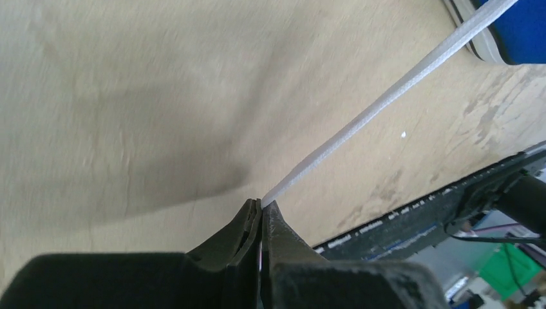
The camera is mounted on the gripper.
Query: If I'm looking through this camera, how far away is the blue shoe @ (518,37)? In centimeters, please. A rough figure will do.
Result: 15
